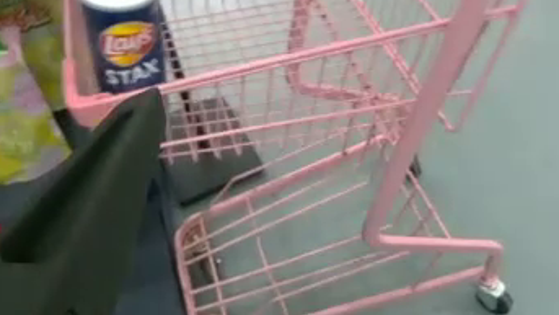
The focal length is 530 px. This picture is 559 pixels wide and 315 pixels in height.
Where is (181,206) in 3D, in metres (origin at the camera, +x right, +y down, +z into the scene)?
(-0.228, 0.114, 1.312)

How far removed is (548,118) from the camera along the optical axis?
1441 millimetres

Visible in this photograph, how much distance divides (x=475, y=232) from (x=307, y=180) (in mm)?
421

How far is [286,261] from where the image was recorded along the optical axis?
120.2 cm

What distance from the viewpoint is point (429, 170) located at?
1.362 m

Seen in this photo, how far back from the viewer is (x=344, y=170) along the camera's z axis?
4.487ft

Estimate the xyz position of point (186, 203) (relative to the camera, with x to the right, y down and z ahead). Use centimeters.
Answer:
(-21.9, 10.7, 132.4)

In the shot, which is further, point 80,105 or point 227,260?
point 227,260

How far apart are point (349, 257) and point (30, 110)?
0.756 metres

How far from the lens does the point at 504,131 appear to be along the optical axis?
1424 mm

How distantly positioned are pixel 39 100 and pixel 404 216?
2.838 ft

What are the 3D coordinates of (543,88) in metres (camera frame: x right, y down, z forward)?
(0.775, -0.200, 1.509)

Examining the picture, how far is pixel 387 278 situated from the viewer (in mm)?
1179

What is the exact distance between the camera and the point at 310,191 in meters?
1.340

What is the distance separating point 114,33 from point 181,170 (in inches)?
35.24

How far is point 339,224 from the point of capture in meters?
1.286

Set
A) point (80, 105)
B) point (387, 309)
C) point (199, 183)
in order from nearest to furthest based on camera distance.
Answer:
point (80, 105) → point (387, 309) → point (199, 183)

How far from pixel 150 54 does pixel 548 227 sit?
1072mm

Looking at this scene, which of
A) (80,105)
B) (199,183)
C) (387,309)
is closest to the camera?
(80,105)

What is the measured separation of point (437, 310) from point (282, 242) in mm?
373

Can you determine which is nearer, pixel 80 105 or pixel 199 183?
pixel 80 105

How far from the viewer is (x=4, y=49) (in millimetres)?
648
